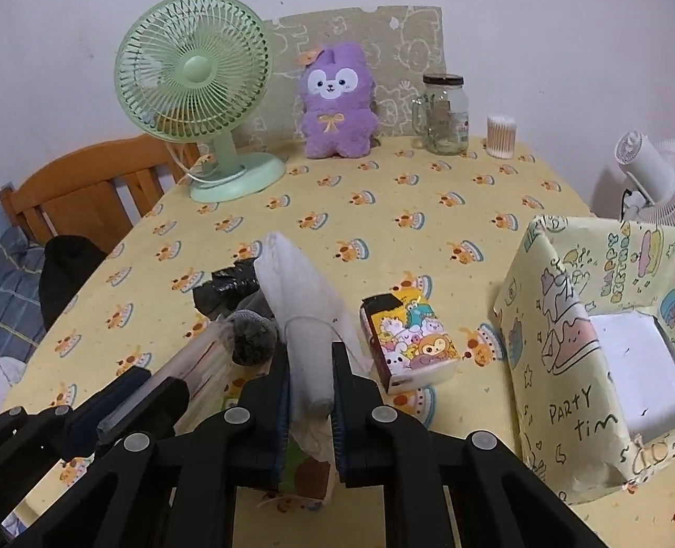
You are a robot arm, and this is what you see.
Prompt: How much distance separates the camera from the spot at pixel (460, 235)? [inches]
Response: 13.2 inches

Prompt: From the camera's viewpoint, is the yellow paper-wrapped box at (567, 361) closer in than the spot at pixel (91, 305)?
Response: yes

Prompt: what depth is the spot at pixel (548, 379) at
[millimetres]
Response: 134 millimetres

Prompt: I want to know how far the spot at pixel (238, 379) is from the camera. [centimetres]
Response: 21.6 centimetres

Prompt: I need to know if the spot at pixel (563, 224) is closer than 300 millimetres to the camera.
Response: yes

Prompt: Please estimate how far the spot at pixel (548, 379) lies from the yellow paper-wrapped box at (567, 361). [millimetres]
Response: 22 millimetres

